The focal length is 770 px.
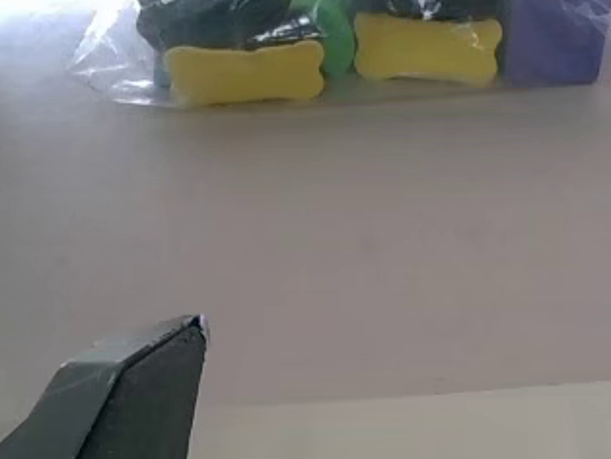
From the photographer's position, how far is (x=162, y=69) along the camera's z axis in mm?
344

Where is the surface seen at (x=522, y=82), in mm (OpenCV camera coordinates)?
(101, -68, 354)

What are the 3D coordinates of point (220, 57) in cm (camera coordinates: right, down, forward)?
(-3.4, -7.1, 33.6)

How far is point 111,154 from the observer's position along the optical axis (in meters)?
0.327

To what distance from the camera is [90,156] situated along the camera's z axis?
32.6 centimetres

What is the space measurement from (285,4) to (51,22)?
0.555 feet

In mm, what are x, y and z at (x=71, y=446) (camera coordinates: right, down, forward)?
(-20, 19, 68)

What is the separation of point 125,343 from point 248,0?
0.867ft

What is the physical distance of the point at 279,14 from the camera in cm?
33.2

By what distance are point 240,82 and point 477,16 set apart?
10.6 cm

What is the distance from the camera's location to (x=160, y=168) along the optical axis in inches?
12.50

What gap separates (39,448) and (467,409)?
15.7 centimetres

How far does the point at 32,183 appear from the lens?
31.1 centimetres

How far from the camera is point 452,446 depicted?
7.74 inches

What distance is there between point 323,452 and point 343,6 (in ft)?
0.672

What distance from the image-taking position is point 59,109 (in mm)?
362

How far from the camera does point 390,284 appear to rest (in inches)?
9.94
